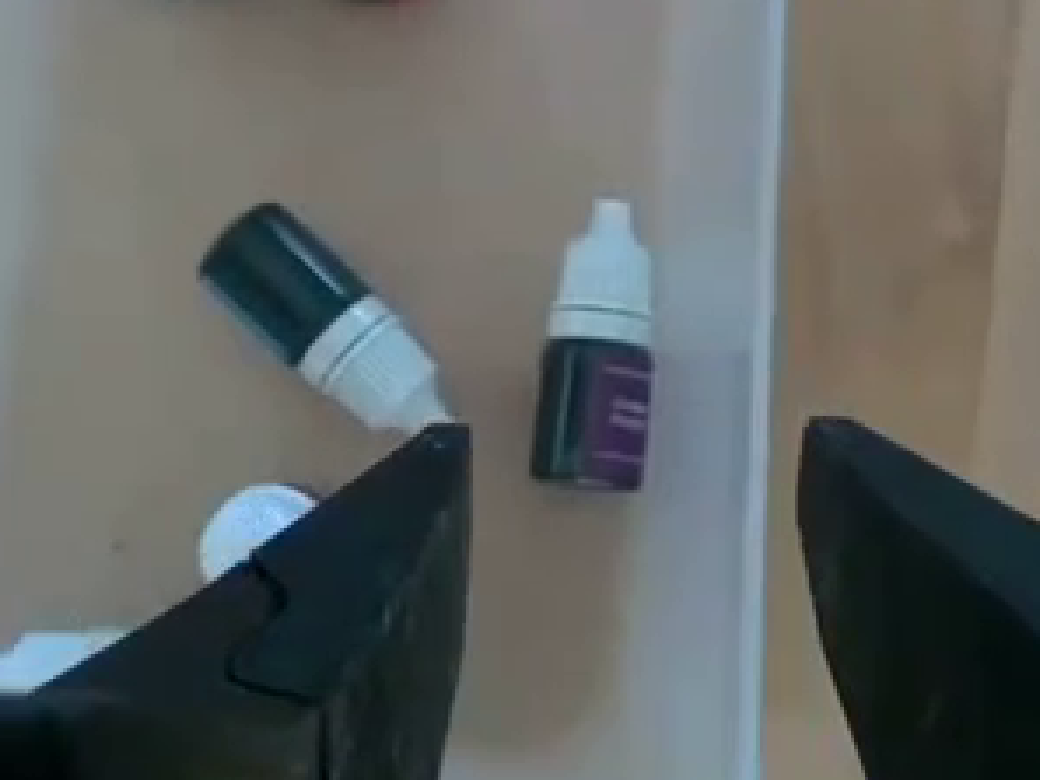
> Can I get the width of the white cap at (604,306)?
[A] 8.9 centimeters
[B] 2.7 centimeters
[C] 1.5 centimeters
[D] 4.9 centimeters
C
> Estimate the distance between the camera and the white cap at (604,306).
[A] 19.0 centimeters
[B] 39.7 centimeters
[C] 9.1 centimeters
A
